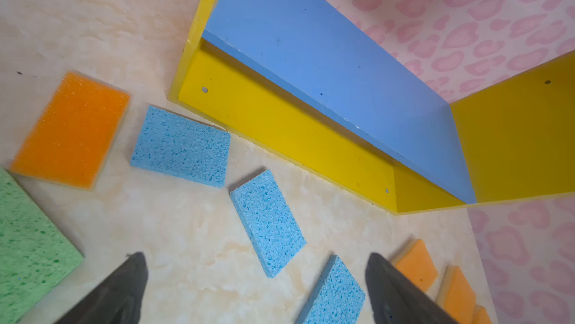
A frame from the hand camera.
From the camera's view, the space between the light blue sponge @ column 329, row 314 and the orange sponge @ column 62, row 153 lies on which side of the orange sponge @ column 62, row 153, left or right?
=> Right.
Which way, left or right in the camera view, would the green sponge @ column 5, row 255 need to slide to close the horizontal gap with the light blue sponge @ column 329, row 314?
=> Right.
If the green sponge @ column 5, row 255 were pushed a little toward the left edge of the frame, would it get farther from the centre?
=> Yes.
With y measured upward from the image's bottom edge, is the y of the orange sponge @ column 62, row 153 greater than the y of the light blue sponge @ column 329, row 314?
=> Yes.
